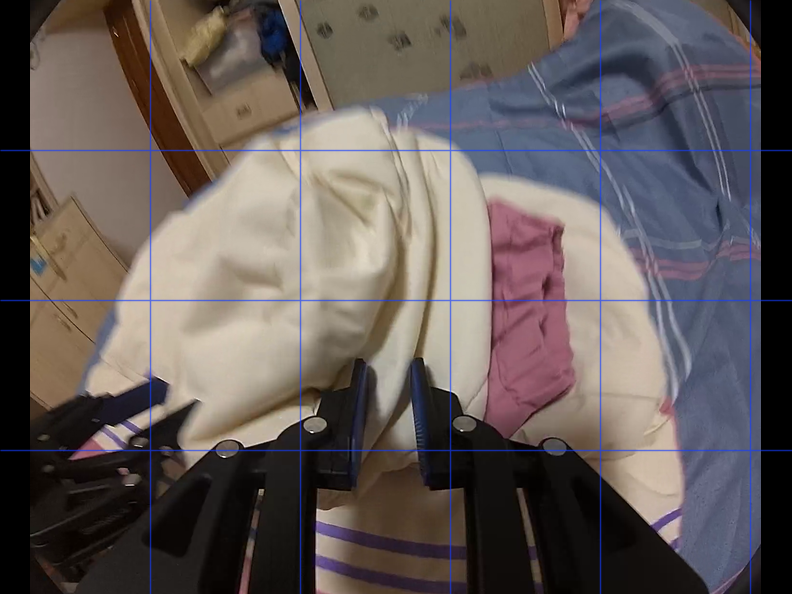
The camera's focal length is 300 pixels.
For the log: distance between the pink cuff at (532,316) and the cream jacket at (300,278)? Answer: 0.101 m
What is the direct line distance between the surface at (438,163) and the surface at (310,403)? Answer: 0.156 m
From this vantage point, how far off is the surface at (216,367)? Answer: 0.106 m
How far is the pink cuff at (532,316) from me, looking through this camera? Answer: 0.125 m
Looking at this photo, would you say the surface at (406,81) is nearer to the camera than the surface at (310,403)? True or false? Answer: False
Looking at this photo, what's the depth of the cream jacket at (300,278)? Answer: 0.107 m
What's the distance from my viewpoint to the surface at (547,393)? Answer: 0.109 m
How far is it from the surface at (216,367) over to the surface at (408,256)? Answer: 0.096 m
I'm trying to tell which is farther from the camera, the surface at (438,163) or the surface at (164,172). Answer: The surface at (164,172)
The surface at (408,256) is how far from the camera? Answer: 0.128 m
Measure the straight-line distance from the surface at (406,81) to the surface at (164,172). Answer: 1.862 m
